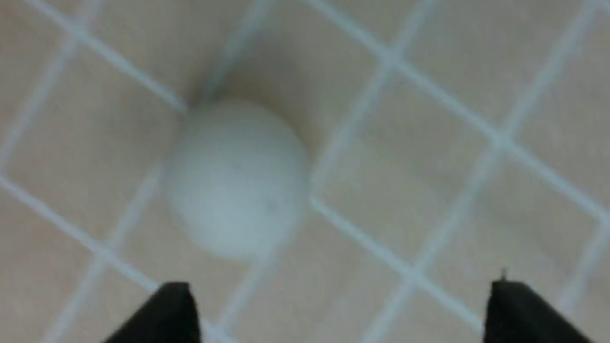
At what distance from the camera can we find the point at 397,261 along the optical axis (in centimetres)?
23.9

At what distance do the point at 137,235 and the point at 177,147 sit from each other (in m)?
0.030

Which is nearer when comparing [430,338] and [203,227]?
[203,227]

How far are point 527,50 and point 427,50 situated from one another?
0.098ft

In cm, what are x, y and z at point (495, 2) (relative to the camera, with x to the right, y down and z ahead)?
(5.6, -5.0, 23.0)

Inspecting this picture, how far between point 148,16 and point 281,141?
53 millimetres

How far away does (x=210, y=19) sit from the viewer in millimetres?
231

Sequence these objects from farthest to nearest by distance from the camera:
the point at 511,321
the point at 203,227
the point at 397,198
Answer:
the point at 397,198 > the point at 203,227 > the point at 511,321

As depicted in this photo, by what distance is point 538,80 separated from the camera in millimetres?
233

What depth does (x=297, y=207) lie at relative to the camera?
0.731 ft

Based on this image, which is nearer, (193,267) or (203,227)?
(203,227)

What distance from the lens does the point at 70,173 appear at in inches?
9.30

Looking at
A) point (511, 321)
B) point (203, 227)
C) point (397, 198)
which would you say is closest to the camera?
point (511, 321)

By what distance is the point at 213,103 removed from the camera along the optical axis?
0.765 feet

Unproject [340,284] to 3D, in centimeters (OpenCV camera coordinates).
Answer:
(1.1, 3.4, 24.0)

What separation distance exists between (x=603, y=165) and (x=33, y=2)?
176mm

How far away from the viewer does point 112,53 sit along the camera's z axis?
9.13 inches

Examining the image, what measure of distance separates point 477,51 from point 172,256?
0.110m

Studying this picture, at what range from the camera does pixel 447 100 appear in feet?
0.767

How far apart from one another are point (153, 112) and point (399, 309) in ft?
0.311

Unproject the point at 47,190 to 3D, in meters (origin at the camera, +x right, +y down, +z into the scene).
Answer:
(-0.076, 0.005, 0.237)

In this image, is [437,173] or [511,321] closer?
[511,321]

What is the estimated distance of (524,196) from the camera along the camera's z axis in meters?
0.237
